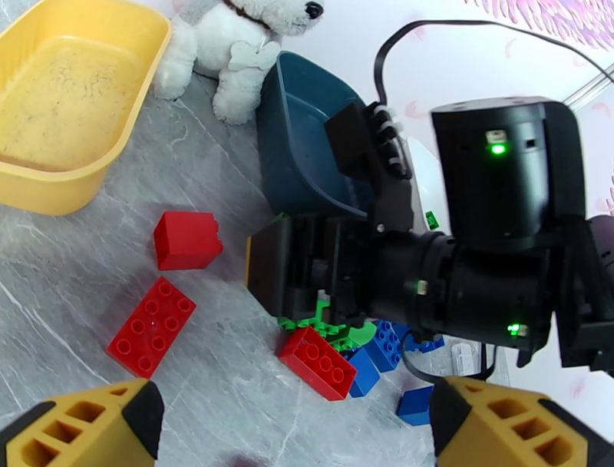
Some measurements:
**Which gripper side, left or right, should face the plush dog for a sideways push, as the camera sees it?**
left

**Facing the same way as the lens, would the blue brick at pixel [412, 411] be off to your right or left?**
right

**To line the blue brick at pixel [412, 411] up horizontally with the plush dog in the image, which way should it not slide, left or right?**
right

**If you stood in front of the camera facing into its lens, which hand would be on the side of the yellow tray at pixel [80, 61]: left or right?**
right

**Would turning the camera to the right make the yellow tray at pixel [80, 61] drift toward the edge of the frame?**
yes

